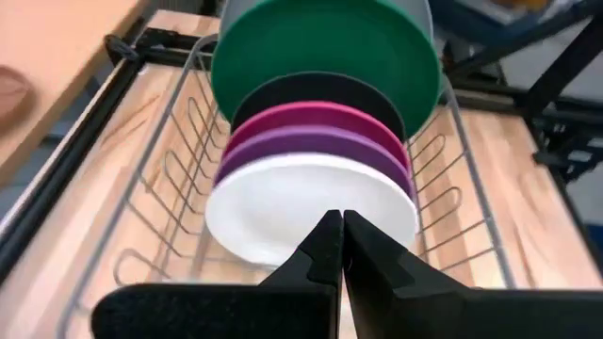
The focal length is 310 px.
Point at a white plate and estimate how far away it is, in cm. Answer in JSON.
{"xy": [270, 201], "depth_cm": 24.2}
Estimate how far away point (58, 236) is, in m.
0.358
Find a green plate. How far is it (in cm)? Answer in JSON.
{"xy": [352, 38], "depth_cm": 27.9}
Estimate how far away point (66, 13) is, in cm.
60.8
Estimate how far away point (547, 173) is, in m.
0.517
